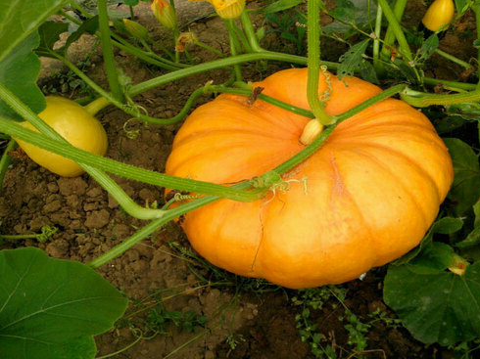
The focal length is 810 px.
Input: What distance separates the orange pumpkin @ (320, 192) from the green leaf @ (453, 302)? Answer in millimetres.
Output: 239mm
Input: The orange pumpkin @ (320, 192) — depth? Answer in millimetres.
Output: 1000mm
Input: Could you estimate how far the green leaf @ (453, 302) is from the camera? Answer in millimetres.
Output: 1065mm
Input: Estimate depth: the small yellow gourd @ (71, 132). Answer in millimetres.
Output: 1134mm
